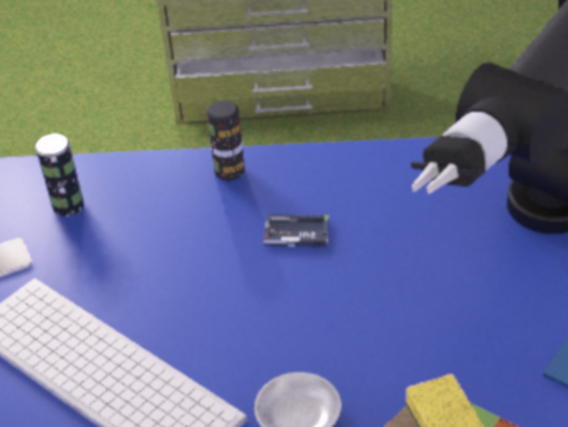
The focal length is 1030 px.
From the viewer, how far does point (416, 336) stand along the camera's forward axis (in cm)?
147.1

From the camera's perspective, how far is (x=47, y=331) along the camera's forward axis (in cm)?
149.9

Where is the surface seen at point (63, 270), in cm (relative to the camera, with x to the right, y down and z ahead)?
(-34.4, 9.0, 161.5)

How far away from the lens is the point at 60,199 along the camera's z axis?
1.681 m

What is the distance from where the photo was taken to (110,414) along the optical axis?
137.5 cm

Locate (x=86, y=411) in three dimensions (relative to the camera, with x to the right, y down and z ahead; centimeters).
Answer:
(-26.6, 26.8, 138.5)

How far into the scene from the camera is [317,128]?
2.929m

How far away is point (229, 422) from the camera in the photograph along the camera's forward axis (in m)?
1.356

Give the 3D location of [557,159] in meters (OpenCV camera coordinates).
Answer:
(0.415, -0.081, 1.550)

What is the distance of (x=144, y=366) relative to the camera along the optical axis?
143.5cm

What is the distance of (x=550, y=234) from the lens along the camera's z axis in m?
1.612

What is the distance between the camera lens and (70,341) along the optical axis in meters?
1.478
